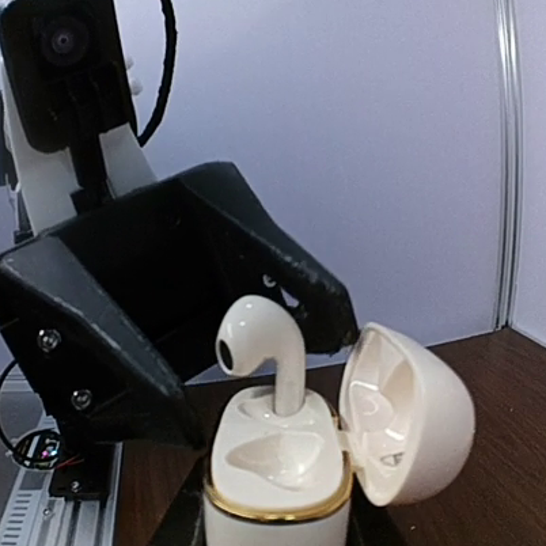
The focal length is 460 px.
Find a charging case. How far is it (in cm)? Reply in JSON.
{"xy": [277, 486], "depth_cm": 6.4}
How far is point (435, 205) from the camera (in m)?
0.781
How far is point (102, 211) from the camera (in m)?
0.138
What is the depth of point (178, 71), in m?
0.654
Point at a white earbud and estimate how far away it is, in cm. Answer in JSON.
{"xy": [258, 333], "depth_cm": 8.5}
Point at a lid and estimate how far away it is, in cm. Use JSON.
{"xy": [406, 412], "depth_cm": 7.0}
